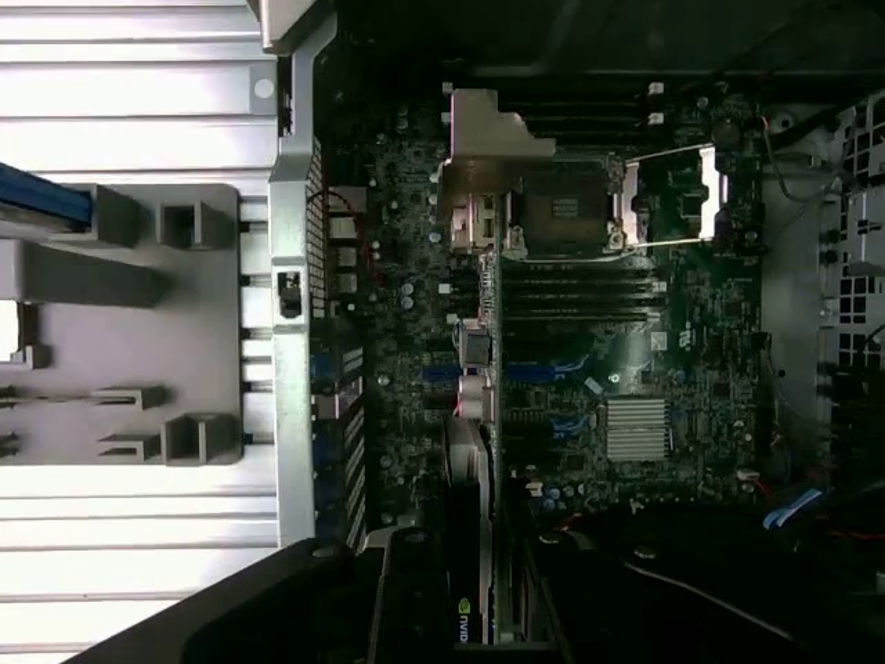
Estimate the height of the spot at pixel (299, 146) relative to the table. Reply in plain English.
Relative to the table, the height of the spot at pixel (299, 146) is 14.9 centimeters.

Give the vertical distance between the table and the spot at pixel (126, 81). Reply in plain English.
The spot at pixel (126, 81) is 0.0 centimeters above the table.

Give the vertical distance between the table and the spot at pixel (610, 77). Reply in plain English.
The spot at pixel (610, 77) is 1.8 centimeters above the table.

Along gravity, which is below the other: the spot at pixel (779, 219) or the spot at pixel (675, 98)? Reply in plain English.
Of the spot at pixel (779, 219) and the spot at pixel (675, 98), the spot at pixel (779, 219) is lower.

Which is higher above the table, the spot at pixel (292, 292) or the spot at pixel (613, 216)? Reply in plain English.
Of the spot at pixel (292, 292) and the spot at pixel (613, 216), the spot at pixel (292, 292) is higher.

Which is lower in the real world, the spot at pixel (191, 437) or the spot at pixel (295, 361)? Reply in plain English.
The one that's lower is the spot at pixel (191, 437).

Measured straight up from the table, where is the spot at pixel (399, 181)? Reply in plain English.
Relative to the table, the height of the spot at pixel (399, 181) is 1.5 centimeters.

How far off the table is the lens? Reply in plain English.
The lens's height over the table is 39.9 centimeters.

